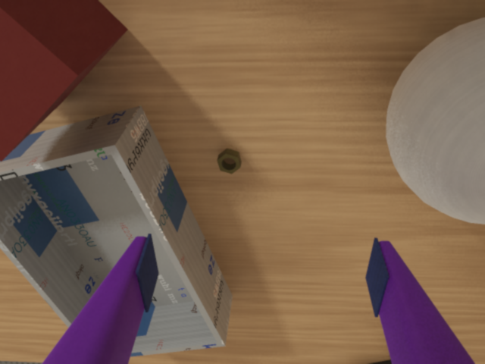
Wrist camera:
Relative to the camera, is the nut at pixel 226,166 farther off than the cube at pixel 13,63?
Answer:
yes
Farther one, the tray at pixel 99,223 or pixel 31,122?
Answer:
The tray at pixel 99,223, it's more distant.
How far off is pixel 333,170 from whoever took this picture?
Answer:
19.4 centimetres.
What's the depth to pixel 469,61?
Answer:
The depth is 11.5 centimetres.
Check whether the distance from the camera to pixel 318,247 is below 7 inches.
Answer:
no
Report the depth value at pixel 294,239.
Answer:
Its depth is about 22.0 centimetres.
